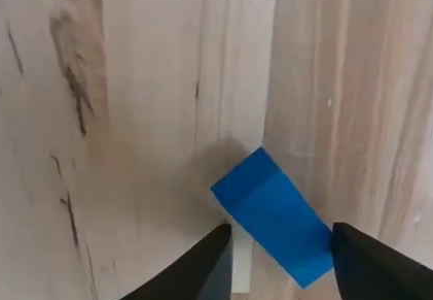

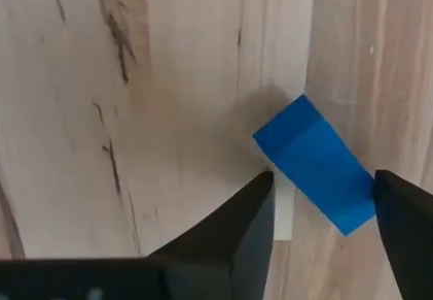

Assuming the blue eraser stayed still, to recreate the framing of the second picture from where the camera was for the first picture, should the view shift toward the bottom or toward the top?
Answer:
toward the bottom
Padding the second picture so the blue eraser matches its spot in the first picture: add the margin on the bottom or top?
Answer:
top
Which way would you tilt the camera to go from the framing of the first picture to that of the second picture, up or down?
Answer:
down
